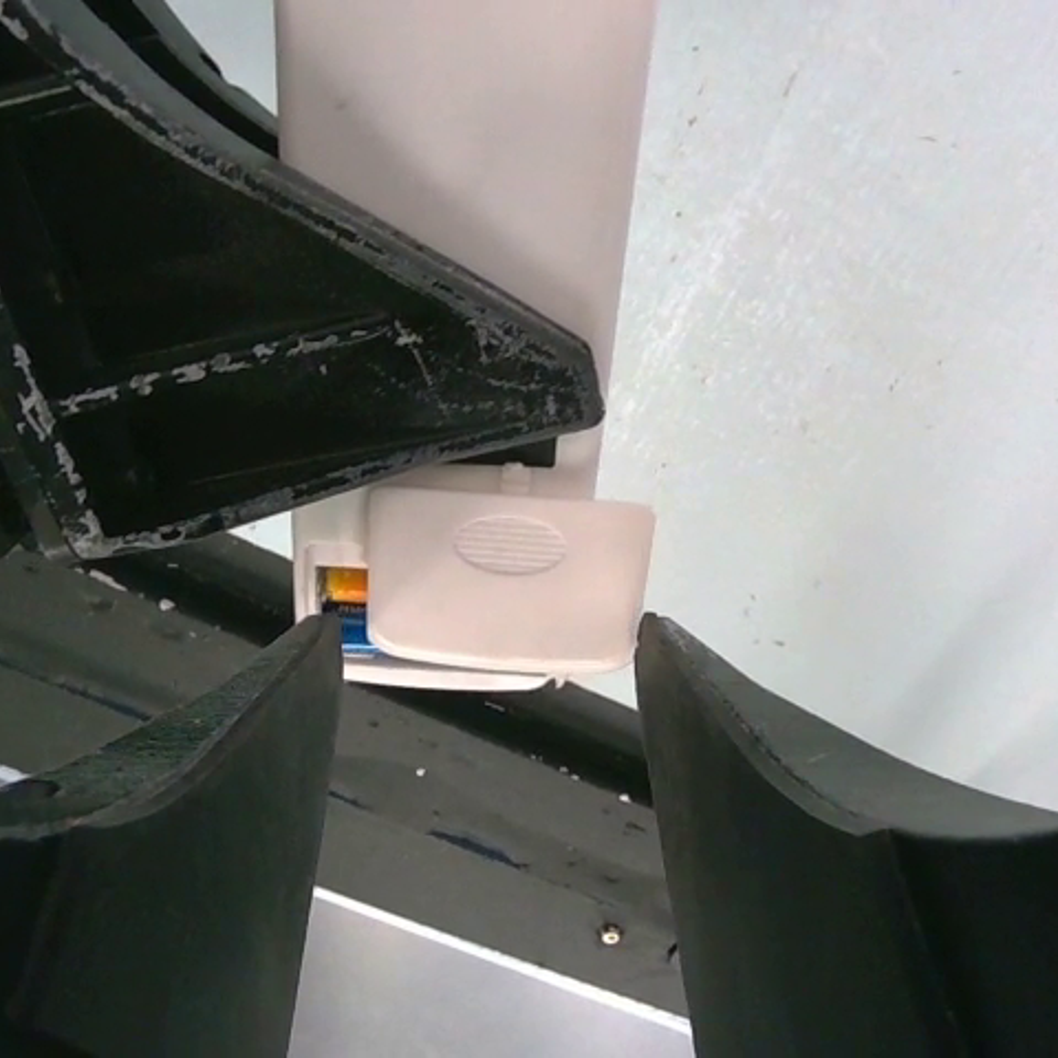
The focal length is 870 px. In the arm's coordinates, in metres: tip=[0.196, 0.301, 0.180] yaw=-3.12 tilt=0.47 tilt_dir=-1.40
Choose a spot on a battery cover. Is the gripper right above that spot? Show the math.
Battery cover: pixel (508, 578)
Going straight down, the gripper lands at: (491, 612)
Offset right in the image ≈ 0.003 m
Offset up in the image ≈ 0.006 m
Image right, in the arm's axes = (cos(yaw), sin(yaw)) = (cos(-3.12), sin(-3.12)) = (-1.000, -0.022)
Image up, in the arm's axes = (-sin(yaw), cos(yaw)) = (0.022, -1.000)
Move = offset right × image right + offset up × image up = 0.003 × (-1.000, -0.022) + 0.006 × (0.022, -1.000) = (-0.003, -0.006) m
Target = tip + move = (0.196, 0.301) + (-0.003, -0.006) = (0.193, 0.295) m
Distance to move = √((-0.003)² + (-0.006)²) = 0.007 m
Lined up (within 0.02 m)? 0.007 < 0.02, so yes
